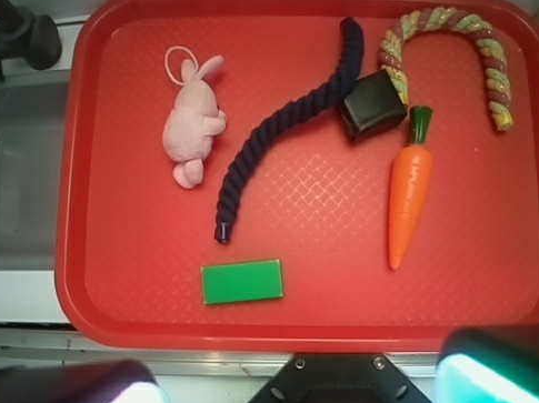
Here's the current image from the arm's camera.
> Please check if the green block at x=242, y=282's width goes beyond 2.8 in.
No.
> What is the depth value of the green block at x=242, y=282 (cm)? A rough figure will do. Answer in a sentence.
Looking through the camera, the green block at x=242, y=282 is about 27 cm away.
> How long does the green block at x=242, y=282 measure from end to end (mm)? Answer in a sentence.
The longest visible dimension of the green block at x=242, y=282 is 59 mm.
